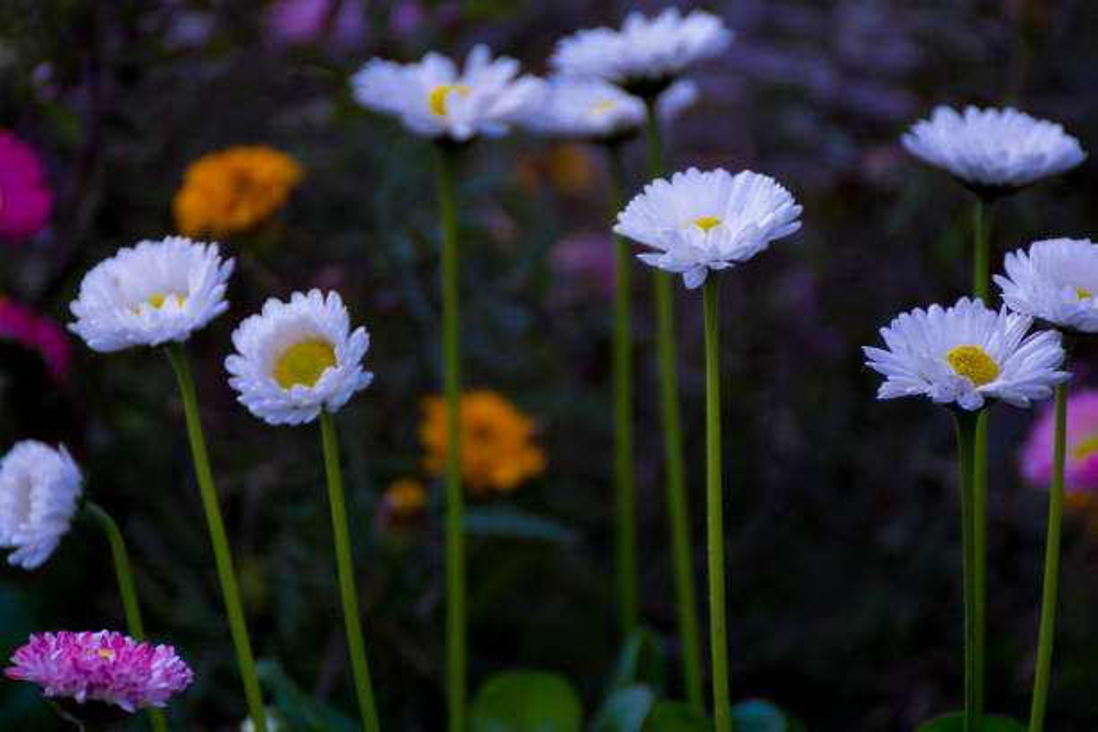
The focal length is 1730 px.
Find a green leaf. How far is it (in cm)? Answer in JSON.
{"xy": [515, 524], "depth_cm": 47.8}
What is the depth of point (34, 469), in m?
0.356
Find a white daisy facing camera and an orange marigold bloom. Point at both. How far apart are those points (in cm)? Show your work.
White daisy facing camera: pixel (967, 357), depth: about 33.9 cm
Orange marigold bloom: pixel (234, 189), depth: about 49.8 cm
Gap across the image: about 18.0 cm
Depth gap = 49.8 - 33.9 = 15.9 cm
Distance = sqrt(gap across the image^2 + depth gap^2) = sqrt(18.0^2 + 15.9^2) = 24.0 cm
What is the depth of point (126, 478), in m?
0.527
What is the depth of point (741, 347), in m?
0.621
